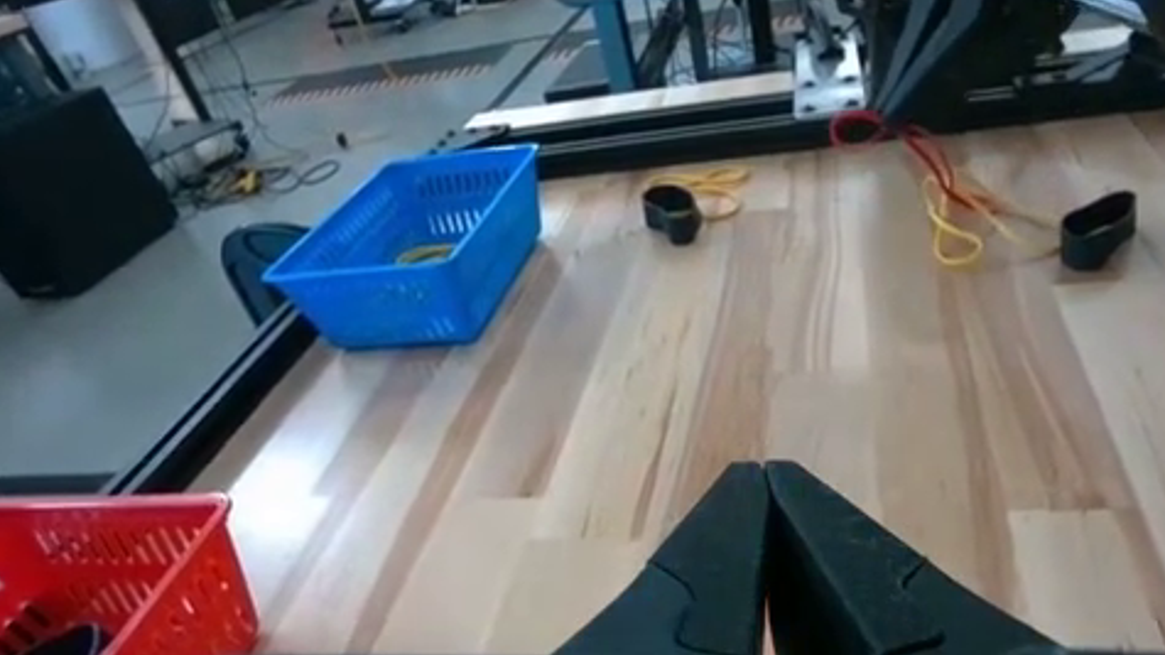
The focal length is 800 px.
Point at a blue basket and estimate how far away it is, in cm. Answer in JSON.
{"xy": [454, 199], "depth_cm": 53.1}
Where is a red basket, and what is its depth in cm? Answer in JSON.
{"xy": [121, 563], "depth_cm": 28.9}
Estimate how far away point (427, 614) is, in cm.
28.8
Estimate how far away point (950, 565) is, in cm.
26.4
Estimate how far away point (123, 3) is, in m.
3.888
